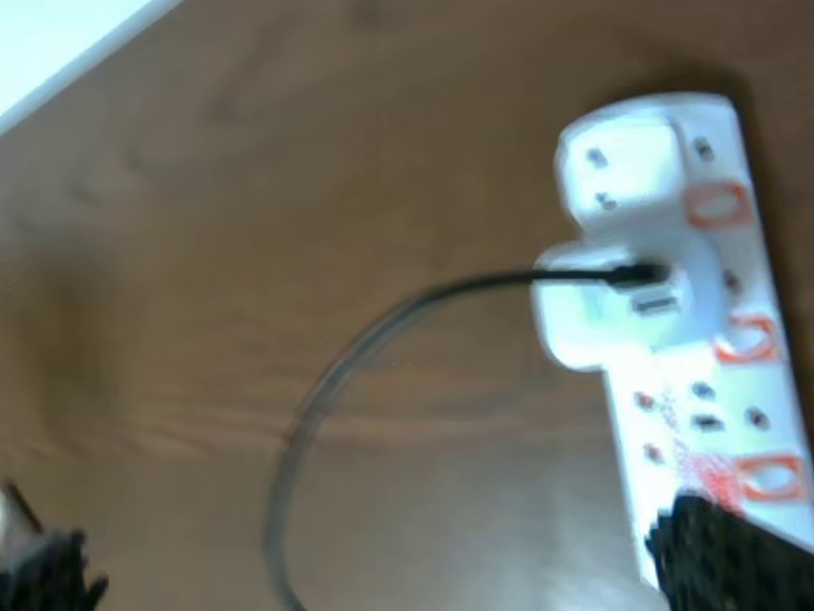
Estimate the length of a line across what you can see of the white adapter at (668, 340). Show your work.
Real size ≈ 8.4 cm
Edge pixels: (563, 363), (779, 317)
Size in the image = √((779 − 563)² + (363 − 317)²) = 221 px
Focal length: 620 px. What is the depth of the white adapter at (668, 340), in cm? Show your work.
Depth = focal length × real size ÷ size in the image = 620 × 8.4 ÷ 221 = 23.6 cm
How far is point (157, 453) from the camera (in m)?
0.506
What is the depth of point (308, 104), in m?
0.399
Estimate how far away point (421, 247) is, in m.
0.354
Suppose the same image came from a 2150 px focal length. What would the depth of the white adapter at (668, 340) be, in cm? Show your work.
Depth = focal length × real size ÷ size in the image = 2150 × 8.4 ÷ 221 = 81.7 cm
